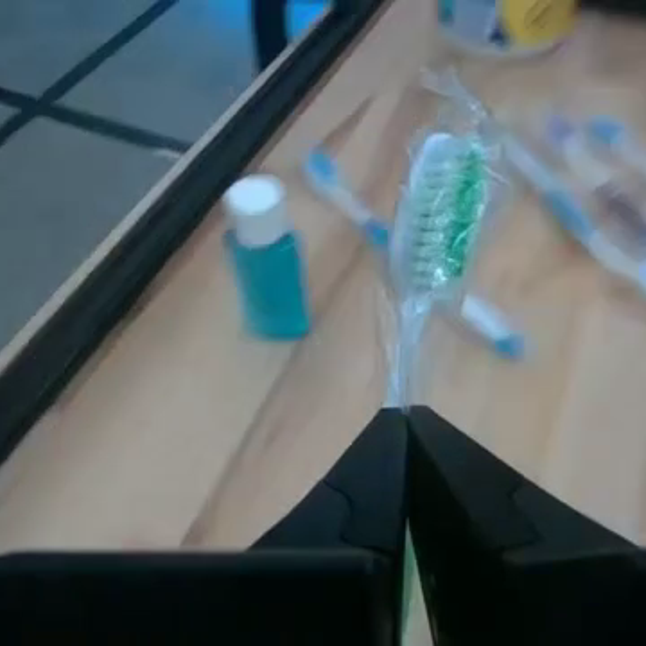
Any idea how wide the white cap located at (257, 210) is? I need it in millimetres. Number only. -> 22
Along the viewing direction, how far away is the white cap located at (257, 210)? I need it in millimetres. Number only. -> 235
